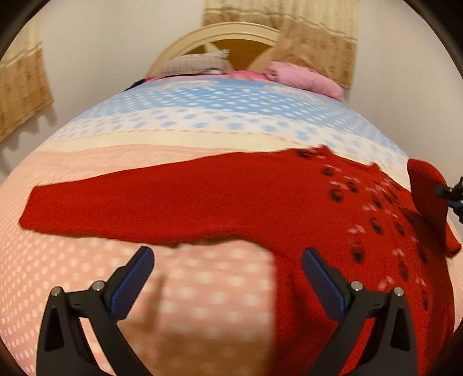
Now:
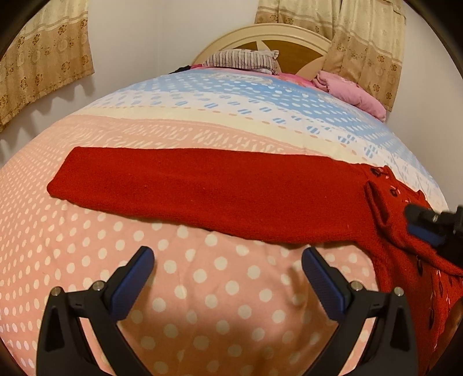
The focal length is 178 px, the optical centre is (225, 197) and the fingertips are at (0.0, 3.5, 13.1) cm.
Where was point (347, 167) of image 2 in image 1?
[265, 156]
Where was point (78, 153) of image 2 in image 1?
[38, 190]
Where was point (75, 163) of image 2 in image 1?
[36, 199]
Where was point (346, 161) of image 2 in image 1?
[264, 150]
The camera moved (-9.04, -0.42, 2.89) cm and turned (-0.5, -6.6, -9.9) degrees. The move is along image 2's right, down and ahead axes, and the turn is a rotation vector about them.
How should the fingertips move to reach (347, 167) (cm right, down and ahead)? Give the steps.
Same point in image 1: (265, 156)
Lens distortion: too large to triangulate
Estimated depth ≈ 22.6 cm
Right of the camera ≈ 18.9 cm
Down from the camera ≈ -4.7 cm
From the fingertips = (right, down, depth) − fingertips = (18.9, -4.7, 22.6) − (0.0, 3.5, 13.1) = (18.9, -8.2, 9.5) cm
Is that point where the fingertips would close? no
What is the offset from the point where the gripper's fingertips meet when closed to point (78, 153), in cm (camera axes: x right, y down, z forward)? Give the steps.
Same point in image 1: (38, 190)
Lens distortion: too large to triangulate
Estimated depth ≈ 18.9 cm
Right of the camera ≈ -21.7 cm
Down from the camera ≈ -6.6 cm
From the fingertips = (right, down, depth) − fingertips = (-21.7, -6.6, 18.9) − (0.0, 3.5, 13.1) = (-21.7, -10.1, 5.8) cm
Is that point where the fingertips would close? no
